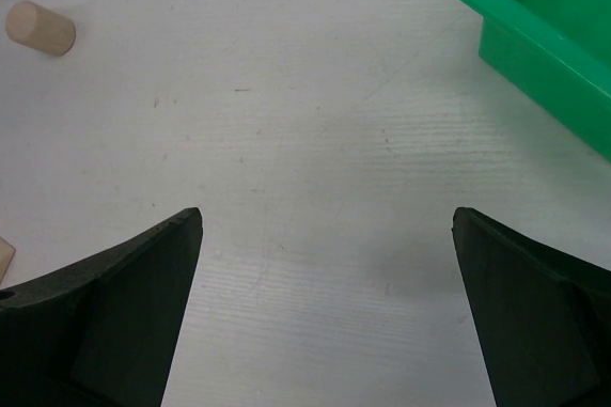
Question: width of the round tan wooden cylinder at (33, 27)? In inches, please. A rough figure will do.
Answer: 1

Question: Compute the depth of the round tan wooden cylinder at (33, 27) in camera coordinates. In inches, please. A rough figure will do.
Answer: 11

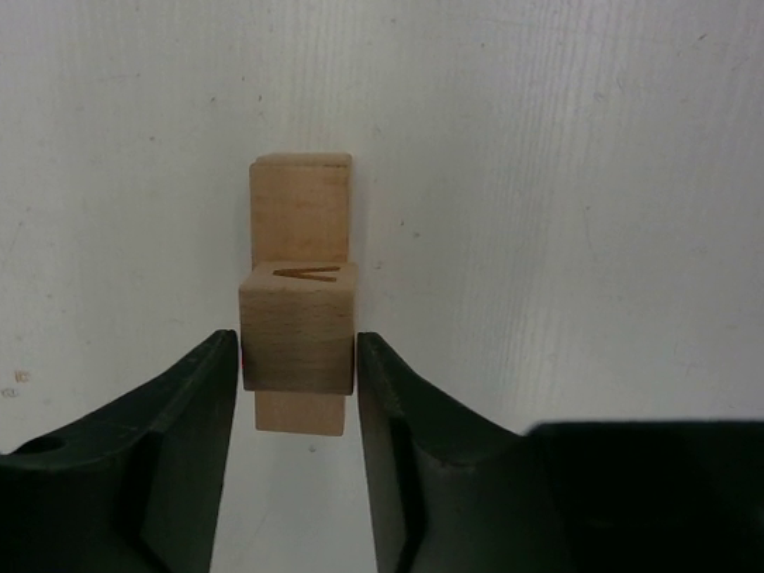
Question: width of the small tan wooden cube at (296, 306)? In inches, please. A rough figure will do.
Answer: 1

Question: Compute the depth of the small tan wooden cube at (296, 306) in camera coordinates. In inches, please. A rough figure will do.
Answer: 6

